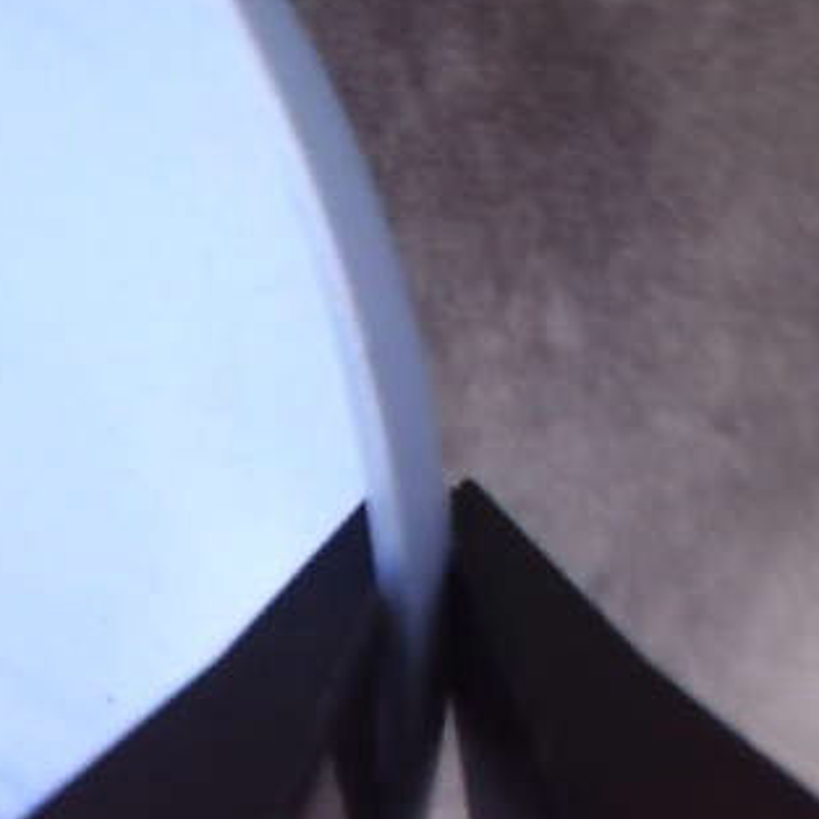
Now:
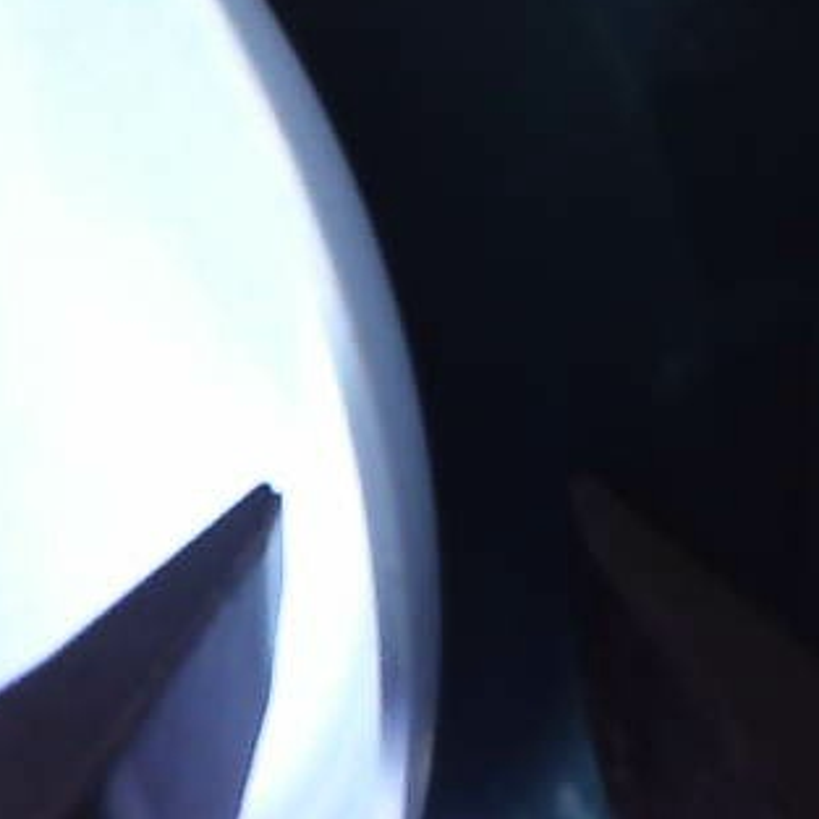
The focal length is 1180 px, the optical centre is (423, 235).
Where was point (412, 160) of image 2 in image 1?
out of view
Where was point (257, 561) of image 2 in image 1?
on the gripper
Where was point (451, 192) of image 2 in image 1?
out of view
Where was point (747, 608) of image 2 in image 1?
on the gripper
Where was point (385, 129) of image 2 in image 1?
out of view
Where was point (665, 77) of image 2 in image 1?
out of view
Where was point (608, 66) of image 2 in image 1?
out of view
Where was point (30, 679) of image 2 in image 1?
on the gripper
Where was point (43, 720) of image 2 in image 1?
on the gripper
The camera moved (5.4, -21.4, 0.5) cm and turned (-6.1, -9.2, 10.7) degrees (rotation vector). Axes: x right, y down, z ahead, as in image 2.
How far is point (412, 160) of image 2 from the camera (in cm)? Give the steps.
Same point in image 1: out of view, so can't triangulate
Depth ≈ 12.9 cm
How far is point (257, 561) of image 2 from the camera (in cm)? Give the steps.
Same point in image 1: it moves with the camera, so can't triangulate
Depth ≈ 10.5 cm
